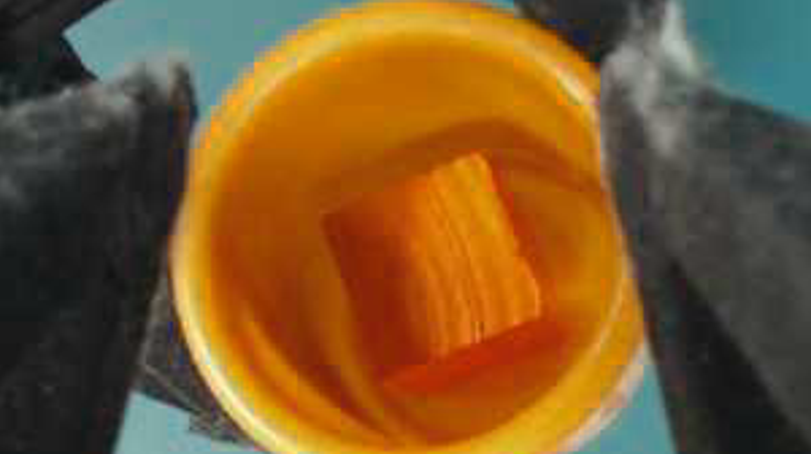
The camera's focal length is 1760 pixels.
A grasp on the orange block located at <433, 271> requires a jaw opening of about 18 mm.
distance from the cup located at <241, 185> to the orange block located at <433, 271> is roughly 24 mm
